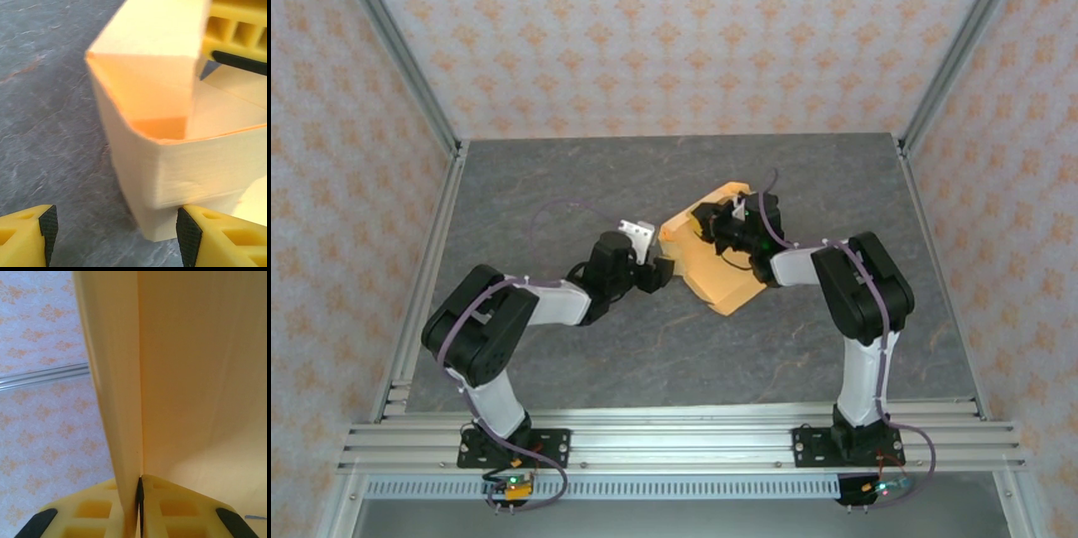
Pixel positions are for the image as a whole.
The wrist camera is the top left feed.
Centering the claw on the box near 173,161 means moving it 0.7 in right and 1.4 in up.
